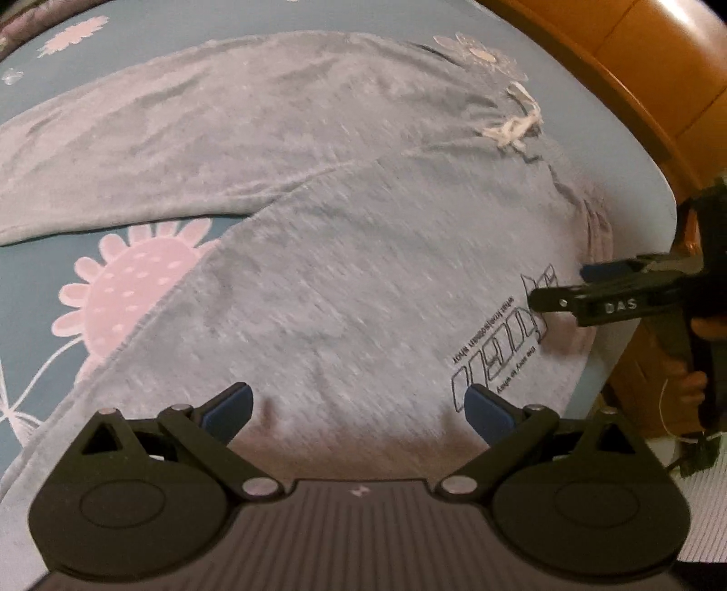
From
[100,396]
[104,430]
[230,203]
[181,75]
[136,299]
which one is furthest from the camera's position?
[181,75]

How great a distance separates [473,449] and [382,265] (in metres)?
0.135

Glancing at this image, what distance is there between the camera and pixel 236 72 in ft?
0.886

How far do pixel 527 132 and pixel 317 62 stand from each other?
9.75 inches

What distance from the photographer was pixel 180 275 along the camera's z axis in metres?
0.195

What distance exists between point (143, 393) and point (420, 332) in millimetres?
175

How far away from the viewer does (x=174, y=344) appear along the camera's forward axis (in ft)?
0.578

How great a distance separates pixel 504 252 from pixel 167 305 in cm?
24.7

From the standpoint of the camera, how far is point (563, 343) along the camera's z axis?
239 millimetres

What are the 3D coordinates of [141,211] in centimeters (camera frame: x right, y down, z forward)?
(-16.0, -6.7, 20.0)

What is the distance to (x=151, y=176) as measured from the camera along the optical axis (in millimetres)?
212

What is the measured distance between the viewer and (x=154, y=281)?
0.190 m

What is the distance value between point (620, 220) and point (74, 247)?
0.575 meters

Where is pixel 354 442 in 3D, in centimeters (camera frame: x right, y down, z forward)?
(-0.5, 7.8, 18.1)

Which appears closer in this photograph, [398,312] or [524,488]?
[524,488]

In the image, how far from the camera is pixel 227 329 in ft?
0.613

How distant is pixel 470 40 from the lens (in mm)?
430

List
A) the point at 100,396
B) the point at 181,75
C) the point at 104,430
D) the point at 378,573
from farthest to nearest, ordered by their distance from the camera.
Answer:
1. the point at 181,75
2. the point at 100,396
3. the point at 104,430
4. the point at 378,573

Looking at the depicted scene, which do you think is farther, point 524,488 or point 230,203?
point 230,203

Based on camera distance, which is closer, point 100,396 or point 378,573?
point 378,573

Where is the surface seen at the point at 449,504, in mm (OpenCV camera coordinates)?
(16, 36, 52)

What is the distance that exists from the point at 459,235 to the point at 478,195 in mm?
52

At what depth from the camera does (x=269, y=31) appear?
31.5 centimetres
